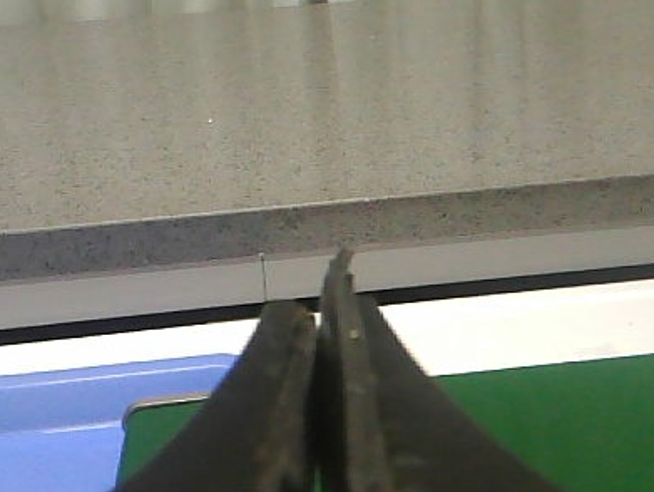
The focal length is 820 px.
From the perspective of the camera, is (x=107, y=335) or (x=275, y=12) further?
(x=275, y=12)

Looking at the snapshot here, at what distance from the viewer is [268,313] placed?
11.3 cm

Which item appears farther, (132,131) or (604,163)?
(132,131)

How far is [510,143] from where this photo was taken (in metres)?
0.673

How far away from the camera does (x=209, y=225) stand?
0.603 meters

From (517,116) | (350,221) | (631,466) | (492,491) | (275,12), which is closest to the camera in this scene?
(492,491)

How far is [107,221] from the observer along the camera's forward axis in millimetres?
598

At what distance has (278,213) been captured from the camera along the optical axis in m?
0.604

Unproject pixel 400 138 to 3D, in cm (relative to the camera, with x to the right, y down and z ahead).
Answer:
(6.4, -9.3, 70.2)

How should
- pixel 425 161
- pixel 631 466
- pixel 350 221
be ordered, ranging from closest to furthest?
pixel 631 466 < pixel 350 221 < pixel 425 161

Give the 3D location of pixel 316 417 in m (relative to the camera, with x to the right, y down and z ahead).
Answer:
(-0.001, 0.022, 0.109)

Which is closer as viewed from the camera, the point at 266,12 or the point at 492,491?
the point at 492,491

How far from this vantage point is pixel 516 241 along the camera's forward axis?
637 mm

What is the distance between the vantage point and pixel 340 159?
0.672 m

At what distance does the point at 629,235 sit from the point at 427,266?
158 millimetres

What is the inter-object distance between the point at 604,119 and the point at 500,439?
381mm

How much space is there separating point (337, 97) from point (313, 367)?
71.2 cm

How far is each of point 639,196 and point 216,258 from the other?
1.050 ft

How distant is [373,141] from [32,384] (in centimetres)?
33.1

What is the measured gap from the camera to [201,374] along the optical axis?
0.546m

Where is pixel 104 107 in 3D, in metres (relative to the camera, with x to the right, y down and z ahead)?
(-0.226, -0.140, 0.821)

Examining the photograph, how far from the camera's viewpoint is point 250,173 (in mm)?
657

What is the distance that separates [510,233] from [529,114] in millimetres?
152
